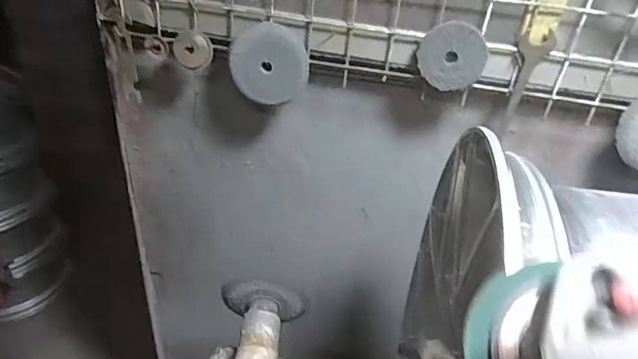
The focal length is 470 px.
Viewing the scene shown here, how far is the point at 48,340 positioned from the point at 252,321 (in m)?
1.127

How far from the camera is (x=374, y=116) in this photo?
0.699 meters

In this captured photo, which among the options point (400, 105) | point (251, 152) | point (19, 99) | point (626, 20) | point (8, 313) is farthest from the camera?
point (19, 99)

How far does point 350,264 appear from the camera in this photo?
0.825 m

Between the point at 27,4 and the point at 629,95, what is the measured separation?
6.876 feet

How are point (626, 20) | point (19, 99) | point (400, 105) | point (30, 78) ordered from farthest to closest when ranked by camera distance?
point (30, 78), point (19, 99), point (400, 105), point (626, 20)

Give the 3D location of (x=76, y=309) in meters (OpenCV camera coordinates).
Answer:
(-0.889, 0.475, 1.719)

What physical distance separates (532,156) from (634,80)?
0.160m

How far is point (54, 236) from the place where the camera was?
62.17 inches

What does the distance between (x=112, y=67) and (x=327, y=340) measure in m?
0.573

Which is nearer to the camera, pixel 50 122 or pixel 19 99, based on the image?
pixel 19 99

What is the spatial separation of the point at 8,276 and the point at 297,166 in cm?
102.2

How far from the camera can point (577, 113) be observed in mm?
641

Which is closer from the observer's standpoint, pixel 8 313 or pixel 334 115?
pixel 334 115

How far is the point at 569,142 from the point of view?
2.181 ft

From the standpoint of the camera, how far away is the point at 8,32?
71.66 inches

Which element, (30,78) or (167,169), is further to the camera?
(30,78)

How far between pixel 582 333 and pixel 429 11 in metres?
0.487

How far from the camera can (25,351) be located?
1.377 m

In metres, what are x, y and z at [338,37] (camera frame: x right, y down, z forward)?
(0.024, -0.182, 0.603)

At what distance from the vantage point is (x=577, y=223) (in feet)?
1.116

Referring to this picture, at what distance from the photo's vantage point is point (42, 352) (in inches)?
57.02

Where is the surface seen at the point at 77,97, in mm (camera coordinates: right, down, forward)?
(-1070, -363, 2085)
